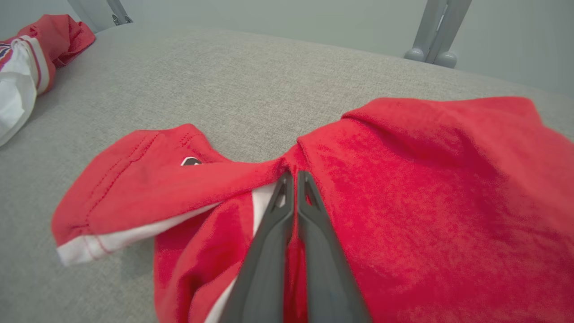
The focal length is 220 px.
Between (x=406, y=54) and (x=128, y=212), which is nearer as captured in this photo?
(x=128, y=212)

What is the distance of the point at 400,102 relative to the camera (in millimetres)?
111

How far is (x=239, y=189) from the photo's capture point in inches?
3.66

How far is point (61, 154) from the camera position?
180 millimetres

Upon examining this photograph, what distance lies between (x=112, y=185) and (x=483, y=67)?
2.042ft

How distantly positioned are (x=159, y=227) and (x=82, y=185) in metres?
0.04

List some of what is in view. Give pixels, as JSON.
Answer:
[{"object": "garment", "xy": [403, 179]}]

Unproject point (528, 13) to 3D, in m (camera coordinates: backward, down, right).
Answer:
(-0.347, -0.252, 0.412)

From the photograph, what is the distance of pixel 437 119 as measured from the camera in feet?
0.33

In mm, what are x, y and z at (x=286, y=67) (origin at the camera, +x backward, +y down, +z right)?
(-230, -98, 0)

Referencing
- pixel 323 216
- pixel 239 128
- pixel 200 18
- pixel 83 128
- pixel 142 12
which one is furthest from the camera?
pixel 142 12

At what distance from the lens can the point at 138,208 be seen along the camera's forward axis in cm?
9.2

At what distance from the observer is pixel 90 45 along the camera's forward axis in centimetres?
33.2

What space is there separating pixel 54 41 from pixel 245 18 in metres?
0.43

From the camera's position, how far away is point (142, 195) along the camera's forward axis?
9.7cm

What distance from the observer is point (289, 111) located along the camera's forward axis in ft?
0.60

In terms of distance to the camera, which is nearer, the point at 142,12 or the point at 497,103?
the point at 497,103

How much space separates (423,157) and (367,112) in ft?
0.11
